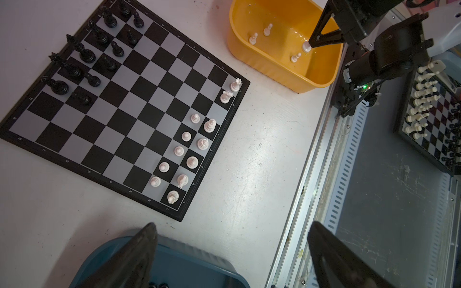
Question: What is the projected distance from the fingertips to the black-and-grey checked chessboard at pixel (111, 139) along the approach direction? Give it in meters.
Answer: 0.172

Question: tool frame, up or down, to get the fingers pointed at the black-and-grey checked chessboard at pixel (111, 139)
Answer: down

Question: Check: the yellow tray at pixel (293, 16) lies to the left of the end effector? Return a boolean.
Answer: false

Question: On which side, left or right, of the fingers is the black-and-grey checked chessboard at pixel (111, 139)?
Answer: left

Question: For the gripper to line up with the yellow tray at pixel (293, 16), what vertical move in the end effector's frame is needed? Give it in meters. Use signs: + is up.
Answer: 0.161

